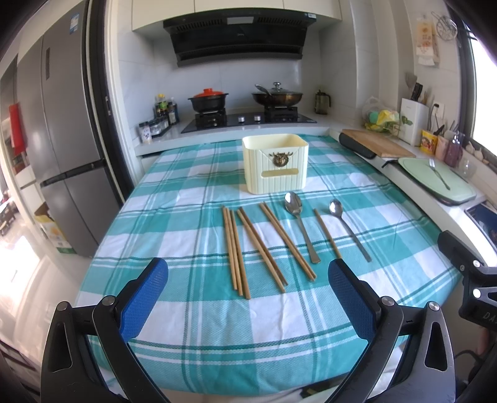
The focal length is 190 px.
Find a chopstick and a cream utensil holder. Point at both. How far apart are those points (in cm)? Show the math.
Chopstick: at (264, 207), depth ≈ 44.6 cm
Cream utensil holder: at (275, 160), depth ≈ 44.9 cm
Gap in the image plane ≈ 11.8 cm
Depth gap = 44.9 - 44.6 = 0.3 cm
Total distance = sqrt(gap in the image plane^2 + depth gap^2) = sqrt(11.8^2 + 0.3^2) = 11.8 cm
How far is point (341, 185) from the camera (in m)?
0.516
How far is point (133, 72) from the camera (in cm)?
74.3
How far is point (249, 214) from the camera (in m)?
0.439
